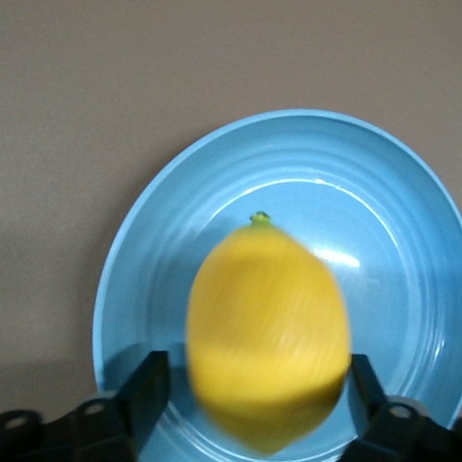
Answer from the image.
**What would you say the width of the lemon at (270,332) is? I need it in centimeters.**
6.7 centimeters

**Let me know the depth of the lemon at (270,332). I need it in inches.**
4.7 inches

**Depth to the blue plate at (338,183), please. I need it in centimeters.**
19.5 centimeters

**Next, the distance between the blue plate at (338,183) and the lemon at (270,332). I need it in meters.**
0.101 meters

